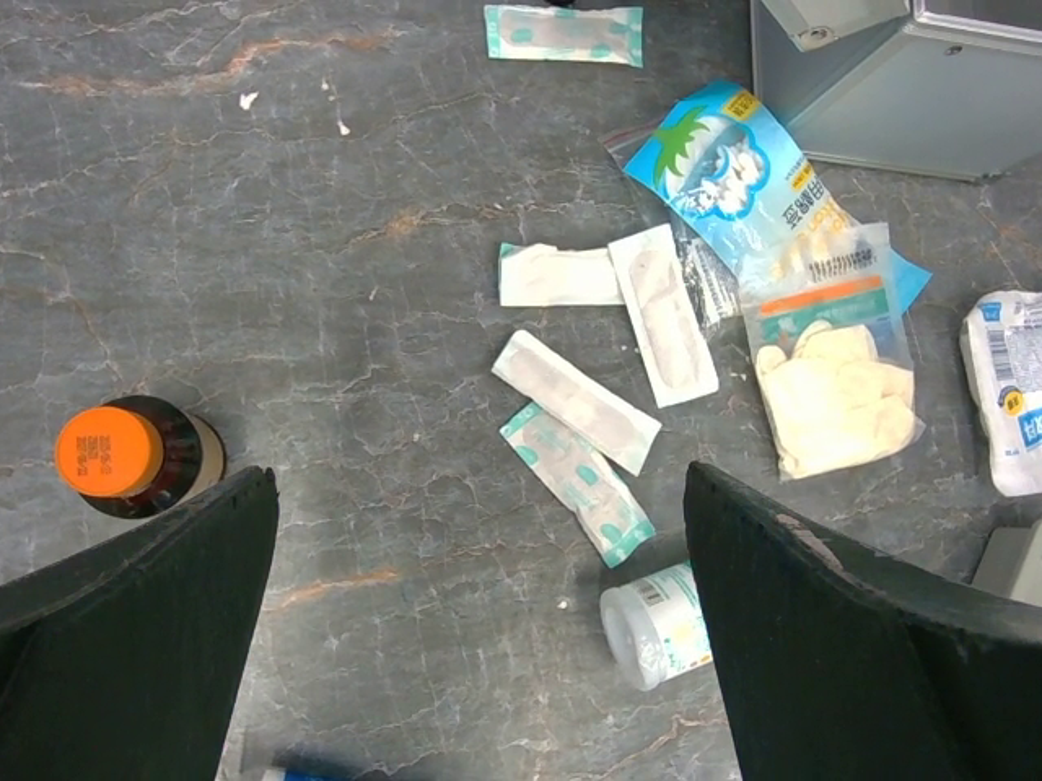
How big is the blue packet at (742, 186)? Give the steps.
Physical size ~ 9.4 cm
Opposite edges: (669, 113), (798, 242)
Size in the image = sqrt((798 - 669)**2 + (242 - 113)**2) = 182 px
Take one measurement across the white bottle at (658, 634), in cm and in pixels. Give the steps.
Physical size ~ 4.3 cm
Opposite edges: (641, 579), (673, 678)
Size in the image = sqrt((673 - 641)**2 + (678 - 579)**2) = 104 px
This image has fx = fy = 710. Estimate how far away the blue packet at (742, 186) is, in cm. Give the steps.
Depth = focal length * physical size / size in the image = 710 * 9.4 / 182 = 36.7 cm
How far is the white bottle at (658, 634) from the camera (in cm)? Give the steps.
Depth = focal length * physical size / size in the image = 710 * 4.3 / 104 = 29.4 cm
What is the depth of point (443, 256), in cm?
35.0
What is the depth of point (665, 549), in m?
0.351
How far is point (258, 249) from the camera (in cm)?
33.3
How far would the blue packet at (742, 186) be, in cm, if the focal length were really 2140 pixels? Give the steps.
Depth = focal length * physical size / size in the image = 2140 * 9.4 / 182 = 110.5 cm
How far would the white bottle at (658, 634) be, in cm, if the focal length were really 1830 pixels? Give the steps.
Depth = focal length * physical size / size in the image = 1830 * 4.3 / 104 = 75.7 cm
